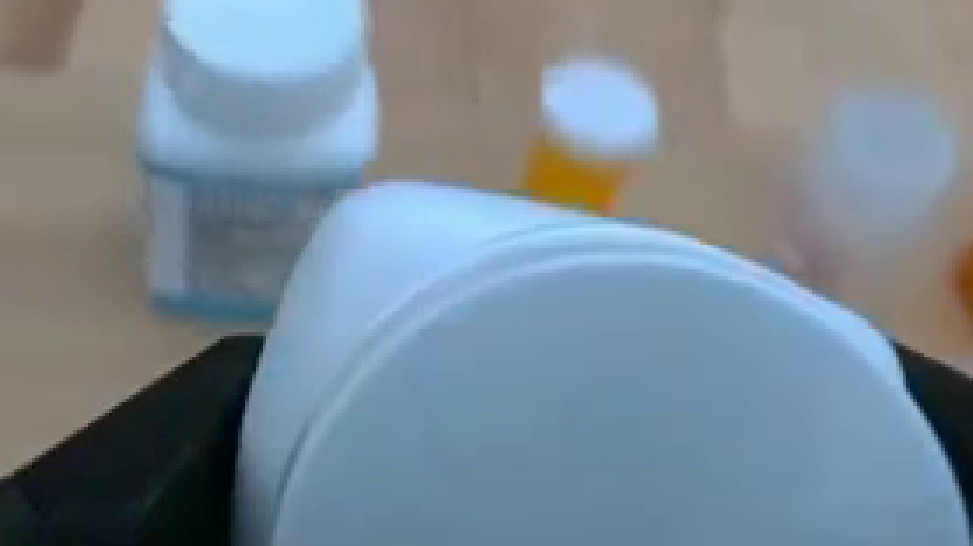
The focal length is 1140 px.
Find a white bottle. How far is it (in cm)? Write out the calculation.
Pixel: (260, 106)
Edge pixels: (141, 131), (376, 131)
Apparent size = 376 − 141 = 235 px
Real size ≈ 4.7 cm
Depth = focal length × real size ÷ apparent size = 1140 × 4.7 ÷ 235 = 22.8 cm
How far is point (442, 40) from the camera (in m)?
0.414
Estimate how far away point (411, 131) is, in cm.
31.8
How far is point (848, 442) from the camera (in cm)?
6.7
